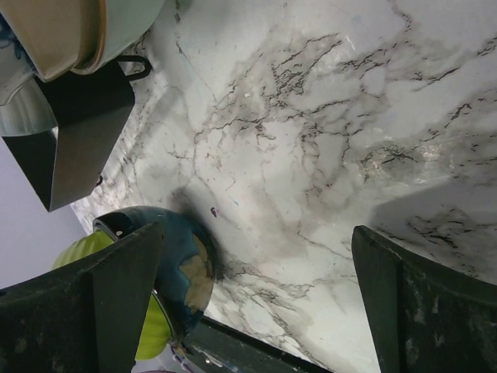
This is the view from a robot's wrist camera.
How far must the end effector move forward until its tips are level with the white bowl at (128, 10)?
About 4.6 centimetres along the axis.
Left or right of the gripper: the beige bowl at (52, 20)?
left
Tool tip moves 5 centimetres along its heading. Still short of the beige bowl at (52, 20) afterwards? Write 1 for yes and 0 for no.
0
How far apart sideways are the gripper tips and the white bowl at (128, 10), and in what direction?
It's 4.6 centimetres left.
